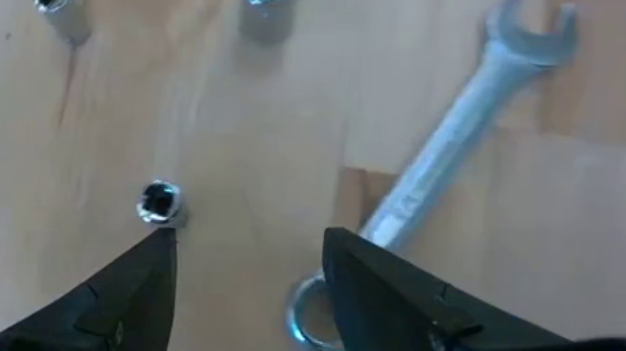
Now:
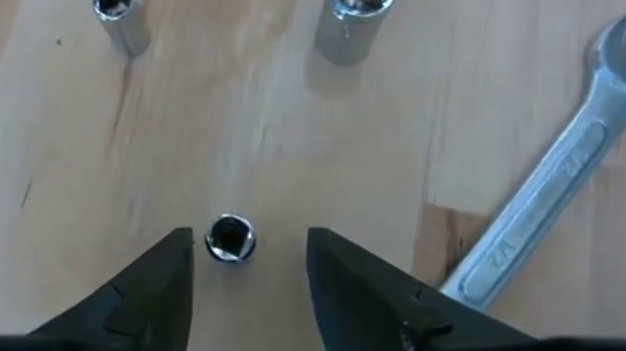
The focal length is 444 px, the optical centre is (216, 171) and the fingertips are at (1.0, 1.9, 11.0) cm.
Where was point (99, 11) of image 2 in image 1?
[39, 4]
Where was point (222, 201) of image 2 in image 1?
[160, 173]
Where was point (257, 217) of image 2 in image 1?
[188, 185]
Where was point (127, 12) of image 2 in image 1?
[65, 4]
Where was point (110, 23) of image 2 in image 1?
[51, 15]
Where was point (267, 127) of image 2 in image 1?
[200, 107]
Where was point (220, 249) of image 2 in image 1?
[150, 211]
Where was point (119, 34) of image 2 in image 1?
[61, 25]
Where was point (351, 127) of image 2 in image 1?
[276, 102]
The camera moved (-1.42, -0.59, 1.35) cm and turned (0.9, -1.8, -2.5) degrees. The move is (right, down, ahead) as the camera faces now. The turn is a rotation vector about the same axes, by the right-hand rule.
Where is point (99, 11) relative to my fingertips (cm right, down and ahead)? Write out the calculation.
In image 1: (39, 4)
Lens distortion: small
With the camera's turn undone = (39, 4) rotated by (-0.9, 1.8, 2.5) degrees = (63, 7)
Parallax in x = 63 - 99 = -36 px
Pixels from centre = 63 - 216 = -153 px
Depth = (focal length * move right - pixels from centre * move ahead) / parallax = (444 * (-1.42) - (-153) * 1.35) / (-36) = (-630.48 - (-206.55)) / (-36) = -423.93 / (-36) = 11.8 cm
Right of the camera = (x - centre x) * depth / focal length = (99 - 216) * 11.8 / 444 = -3.1 cm
Down from the camera = (y - centre y) * depth / focal length = (11 - 171) * 11.8 / 444 = -4.3 cm
Offset = (right, down, depth) - fingertips = (-3.1, -4.3, 11.8) - (1.0, 1.9, 11.0) = (-4.1, -6.2, 0.8) cm
Is that point where the fingertips would close? no
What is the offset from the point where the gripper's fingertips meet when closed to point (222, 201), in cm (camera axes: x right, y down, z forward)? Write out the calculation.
In image 1: (160, 173)
Lens distortion: small
With the camera's turn undone = (160, 173) rotated by (-0.9, 1.8, 2.5) degrees = (174, 178)
Parallax in x = 174 - 222 = -48 px
Pixels from centre = 174 - 216 = -42 px
Depth = (focal length * move right - pixels from centre * move ahead) / parallax = (444 * (-1.42) - (-42) * 1.35) / (-48) = (-630.48 - (-56.7)) / (-48) = -573.78 / (-48) = 12.0 cm
Right of the camera = (x - centre x) * depth / focal length = (222 - 216) * 12.0 / 444 = 0.2 cm
Down from the camera = (y - centre y) * depth / focal length = (201 - 171) * 12.0 / 444 = 0.8 cm
Offset = (right, down, depth) - fingertips = (0.2, 0.8, 12.0) - (1.0, 1.9, 11.0) = (-0.8, -1.1, 1.0) cm
Is that point where the fingertips would close? maybe
